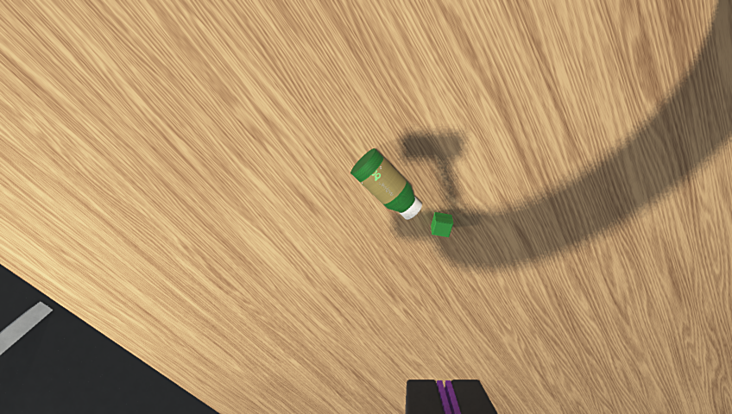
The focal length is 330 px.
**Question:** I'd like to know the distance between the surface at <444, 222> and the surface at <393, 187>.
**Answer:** 9.4 cm

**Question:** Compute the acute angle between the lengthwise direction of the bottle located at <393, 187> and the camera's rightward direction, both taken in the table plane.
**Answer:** 45 deg

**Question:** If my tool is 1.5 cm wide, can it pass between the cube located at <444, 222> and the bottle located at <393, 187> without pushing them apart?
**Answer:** Yes

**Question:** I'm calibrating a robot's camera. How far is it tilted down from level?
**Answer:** 57 deg

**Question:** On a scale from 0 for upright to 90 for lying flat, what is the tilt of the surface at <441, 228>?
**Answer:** 90 deg

